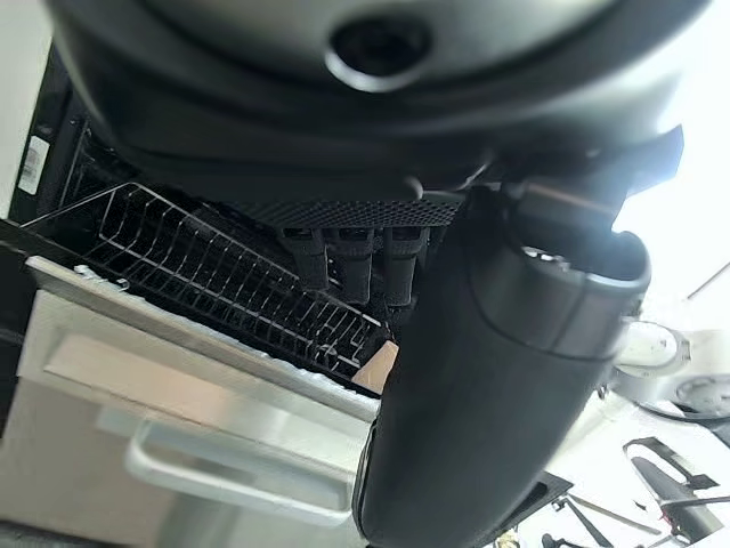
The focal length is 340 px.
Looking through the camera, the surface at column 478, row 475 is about 7.3 centimeters away.
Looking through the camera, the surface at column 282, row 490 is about 27.8 centimeters away.
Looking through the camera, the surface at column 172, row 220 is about 45.4 centimeters away.
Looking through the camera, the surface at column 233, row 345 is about 21.8 centimeters away.
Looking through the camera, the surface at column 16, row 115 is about 31.9 centimeters away.
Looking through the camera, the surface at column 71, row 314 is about 19.2 centimeters away.
